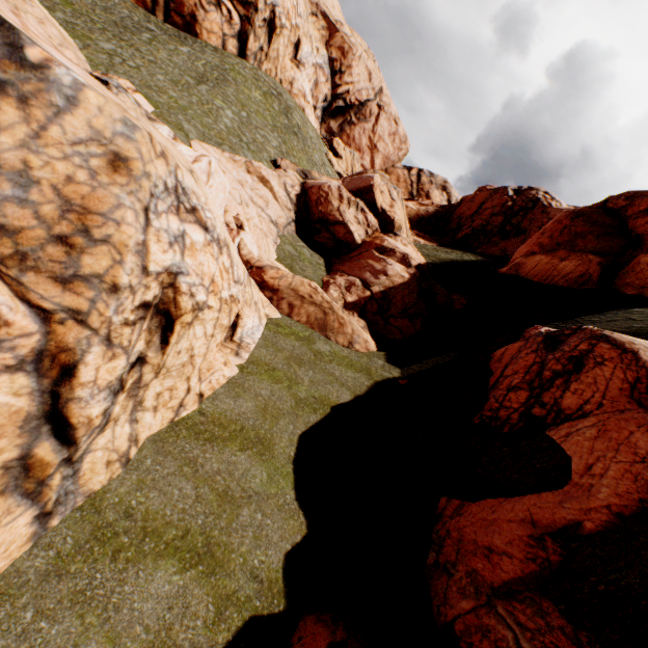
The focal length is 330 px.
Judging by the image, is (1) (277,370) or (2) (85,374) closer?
(2) (85,374)

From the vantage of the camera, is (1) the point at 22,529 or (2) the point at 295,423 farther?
(2) the point at 295,423

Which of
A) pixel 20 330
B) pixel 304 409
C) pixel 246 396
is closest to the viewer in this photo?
pixel 20 330

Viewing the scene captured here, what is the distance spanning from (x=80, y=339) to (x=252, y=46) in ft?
155

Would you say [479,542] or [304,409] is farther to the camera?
[304,409]

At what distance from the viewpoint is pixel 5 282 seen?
16.0 ft

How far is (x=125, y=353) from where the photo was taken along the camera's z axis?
6.39 meters

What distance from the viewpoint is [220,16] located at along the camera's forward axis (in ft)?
116

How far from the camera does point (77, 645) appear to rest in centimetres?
536

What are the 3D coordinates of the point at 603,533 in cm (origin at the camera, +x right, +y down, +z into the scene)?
(613, 459, 739)

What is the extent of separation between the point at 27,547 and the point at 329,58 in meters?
68.7

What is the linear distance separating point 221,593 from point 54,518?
3.56 meters

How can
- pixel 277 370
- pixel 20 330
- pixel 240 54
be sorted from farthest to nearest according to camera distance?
pixel 240 54, pixel 277 370, pixel 20 330

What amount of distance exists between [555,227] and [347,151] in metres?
40.1

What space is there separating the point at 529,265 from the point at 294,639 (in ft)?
86.5

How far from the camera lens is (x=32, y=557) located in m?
5.88

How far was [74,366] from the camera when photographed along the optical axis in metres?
5.57

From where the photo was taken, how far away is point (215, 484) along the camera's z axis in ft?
27.3

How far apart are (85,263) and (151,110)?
1948 cm

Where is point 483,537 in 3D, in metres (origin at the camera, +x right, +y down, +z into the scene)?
(3.96, 5.32, 8.36)

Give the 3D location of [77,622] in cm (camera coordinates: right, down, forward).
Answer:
(-414, 500, 554)

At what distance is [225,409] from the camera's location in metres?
10.1

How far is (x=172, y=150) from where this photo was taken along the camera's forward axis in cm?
849
